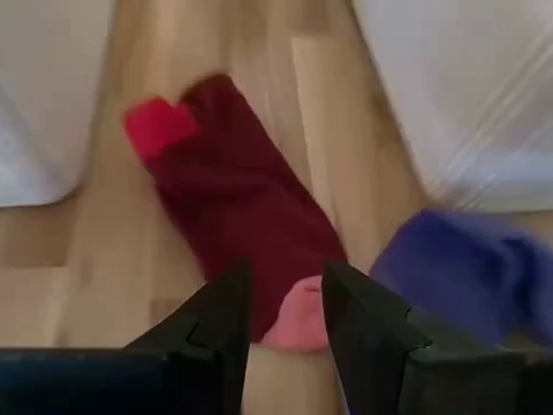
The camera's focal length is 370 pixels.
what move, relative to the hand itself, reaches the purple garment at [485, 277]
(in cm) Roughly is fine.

9 cm to the right, 3 cm down and 5 cm forward

